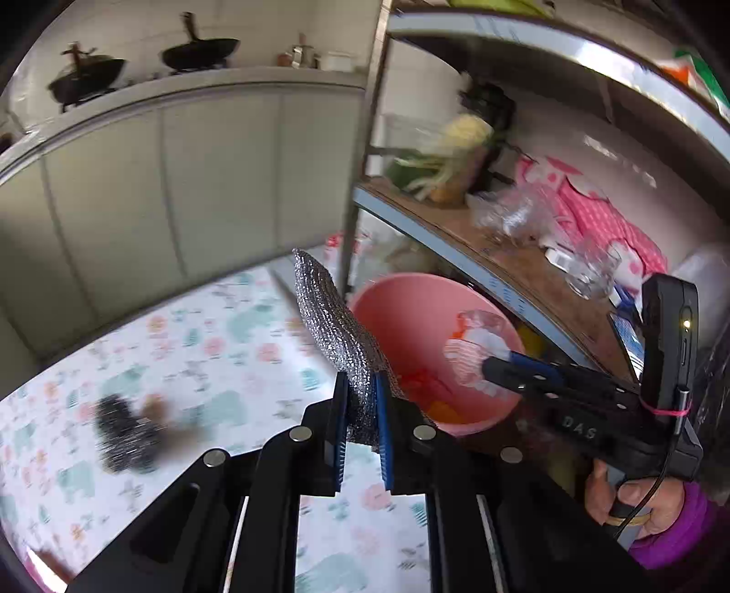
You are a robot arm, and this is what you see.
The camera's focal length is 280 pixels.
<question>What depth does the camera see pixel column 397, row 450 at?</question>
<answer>2.8 in.</answer>
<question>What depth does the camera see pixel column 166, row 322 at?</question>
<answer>10.1 in.</answer>
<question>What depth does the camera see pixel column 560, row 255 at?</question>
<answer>16.1 in.</answer>
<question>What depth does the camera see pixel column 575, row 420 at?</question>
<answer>4.1 in.</answer>
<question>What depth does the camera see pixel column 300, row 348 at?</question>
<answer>10.5 in.</answer>
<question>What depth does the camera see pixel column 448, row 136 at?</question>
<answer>16.3 in.</answer>
